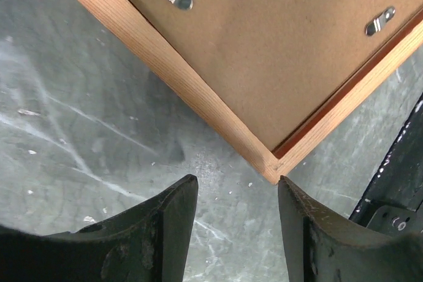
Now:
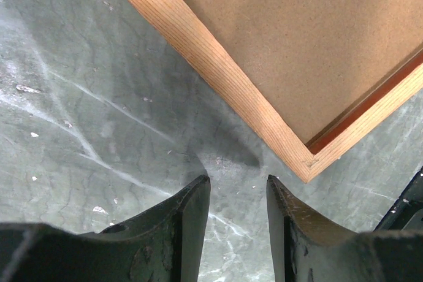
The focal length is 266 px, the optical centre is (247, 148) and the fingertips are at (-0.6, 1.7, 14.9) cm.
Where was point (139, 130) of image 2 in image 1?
[126, 145]
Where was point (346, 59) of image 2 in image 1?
[298, 76]
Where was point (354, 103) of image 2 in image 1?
[310, 114]
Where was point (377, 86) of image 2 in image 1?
[327, 99]
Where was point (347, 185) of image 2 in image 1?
[314, 188]
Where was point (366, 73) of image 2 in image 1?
[317, 87]
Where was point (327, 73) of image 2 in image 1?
[282, 87]
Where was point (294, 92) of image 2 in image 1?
[256, 104]
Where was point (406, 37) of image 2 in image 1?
[346, 57]
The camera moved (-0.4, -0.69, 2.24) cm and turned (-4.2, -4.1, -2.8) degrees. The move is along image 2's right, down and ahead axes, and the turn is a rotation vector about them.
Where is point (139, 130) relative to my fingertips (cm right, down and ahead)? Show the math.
In image 1: (126, 145)
Lens distortion: small, but the parallax is too slight for a reliable depth
Depth ≈ 12.7 cm
Right of the camera = (x − centre x) × depth ÷ focal length = (139 − 247) × 12.7 ÷ 266 = -5.2 cm
Down from the camera = (y − centre y) × depth ÷ focal length = (130 − 148) × 12.7 ÷ 266 = -0.9 cm
From the fingertips = (right, down, depth) − fingertips = (-5.2, -0.9, 12.7) − (-0.6, 1.7, 14.9) = (-4.6, -2.6, -2.2) cm
If I closed now, would that point be between the fingertips? no
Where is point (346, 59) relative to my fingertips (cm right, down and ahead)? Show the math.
In image 1: (298, 76)
Lens distortion: small
With the camera's turn undone = (298, 76) rotated by (4.2, 4.1, 2.8) degrees = (324, 56)
Disparity in x = 324 − 346 = -22 px
Pixels from centre = 324 − 247 = 77 px
Depth = (focal length × move right − pixels from centre × move ahead) ÷ disparity = (266 × (-0.4) − 77 × 2.24) ÷ (-22) = (-106.4 − 172.48) ÷ (-22) = -278.88 ÷ (-22) = 12.7 cm
Right of the camera = (x − centre x) × depth ÷ focal length = (346 − 247) × 12.7 ÷ 266 = 4.7 cm
Down from the camera = (y − centre y) × depth ÷ focal length = (59 − 148) × 12.7 ÷ 266 = -4.2 cm
From the fingertips = (right, down, depth) − fingertips = (4.7, -4.2, 12.7) − (-0.6, 1.7, 14.9) = (5.3, -5.9, -2.2) cm
If I closed now, would that point be between the fingertips? no
